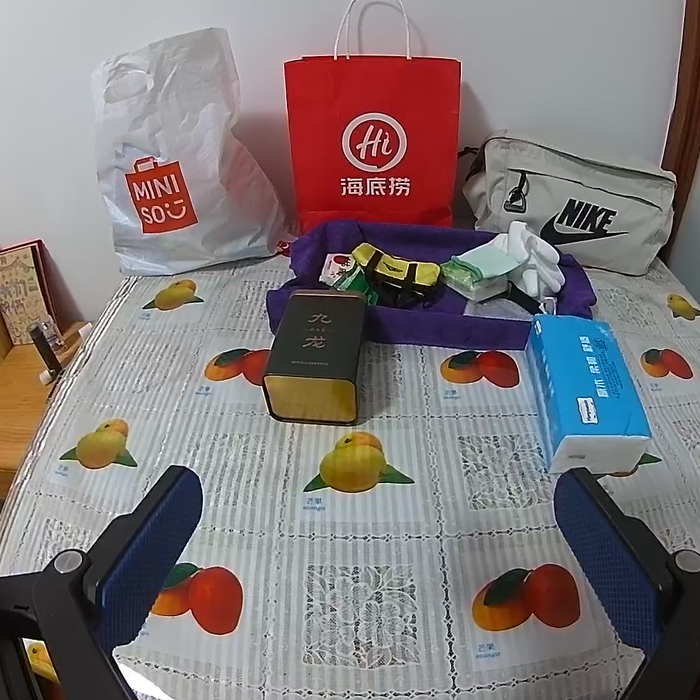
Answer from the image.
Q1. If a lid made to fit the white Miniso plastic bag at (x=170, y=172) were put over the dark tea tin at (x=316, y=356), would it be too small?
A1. no

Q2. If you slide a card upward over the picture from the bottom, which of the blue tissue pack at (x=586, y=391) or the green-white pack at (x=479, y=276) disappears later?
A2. the green-white pack

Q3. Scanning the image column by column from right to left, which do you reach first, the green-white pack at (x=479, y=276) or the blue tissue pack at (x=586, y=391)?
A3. the blue tissue pack

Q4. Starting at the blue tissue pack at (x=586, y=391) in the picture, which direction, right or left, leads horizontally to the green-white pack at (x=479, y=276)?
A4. left

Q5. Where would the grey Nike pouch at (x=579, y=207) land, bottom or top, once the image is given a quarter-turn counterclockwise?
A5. top

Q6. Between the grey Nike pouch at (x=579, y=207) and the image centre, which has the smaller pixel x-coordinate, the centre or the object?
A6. the centre

